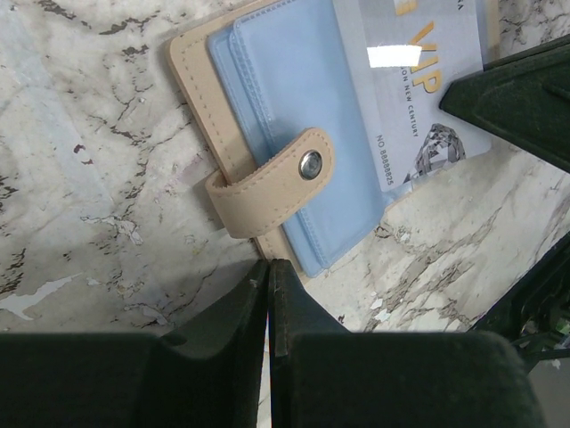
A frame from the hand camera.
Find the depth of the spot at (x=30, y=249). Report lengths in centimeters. It's 10.4 cm away.
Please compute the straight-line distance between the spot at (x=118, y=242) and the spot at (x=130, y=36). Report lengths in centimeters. Around 5.9 cm, point to point.
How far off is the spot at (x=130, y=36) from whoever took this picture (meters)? That's 0.105 m.
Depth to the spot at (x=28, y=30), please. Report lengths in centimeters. The spot at (x=28, y=30) sits about 9.3 cm away.
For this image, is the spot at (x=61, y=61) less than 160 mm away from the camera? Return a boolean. true
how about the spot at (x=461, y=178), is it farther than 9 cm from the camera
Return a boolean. true
